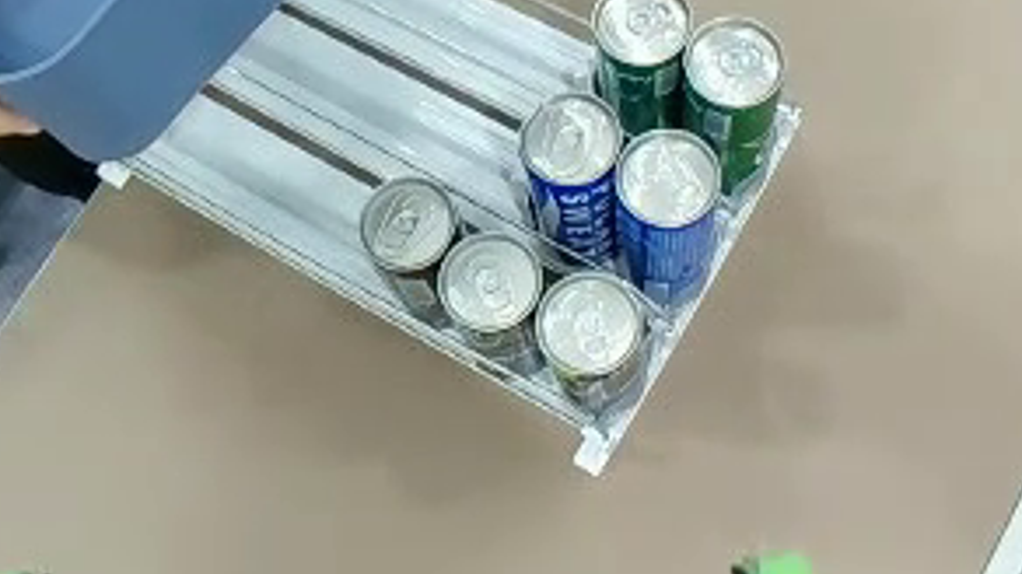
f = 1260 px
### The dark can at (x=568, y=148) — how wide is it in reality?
That'd be about 0.043 meters.

